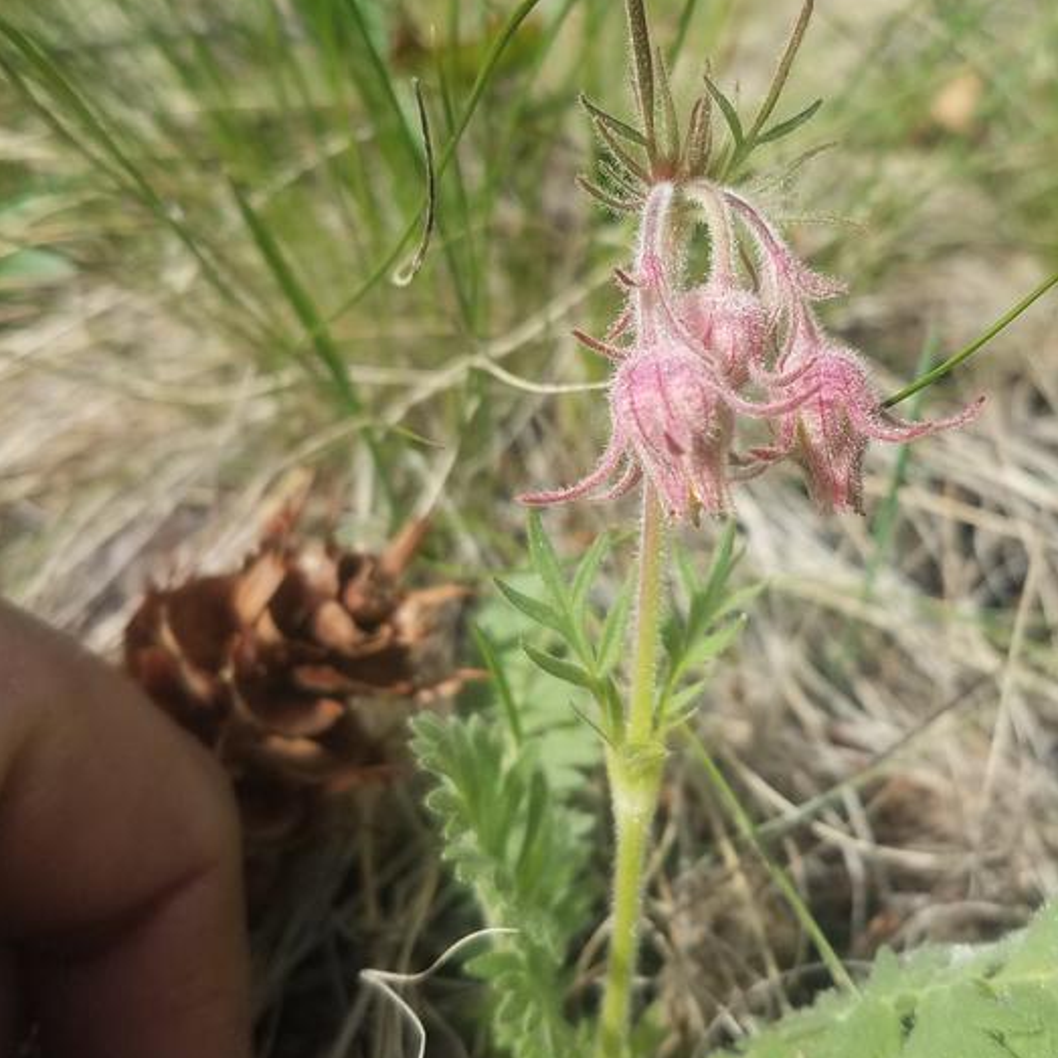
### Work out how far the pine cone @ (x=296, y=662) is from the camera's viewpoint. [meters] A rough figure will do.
0.19 m

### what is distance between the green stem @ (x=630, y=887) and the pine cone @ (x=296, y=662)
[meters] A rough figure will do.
0.04 m

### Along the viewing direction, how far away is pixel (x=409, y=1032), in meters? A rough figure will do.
0.19 m

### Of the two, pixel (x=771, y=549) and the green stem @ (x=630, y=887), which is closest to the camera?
the green stem @ (x=630, y=887)

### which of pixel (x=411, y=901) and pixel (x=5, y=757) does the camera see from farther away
pixel (x=411, y=901)

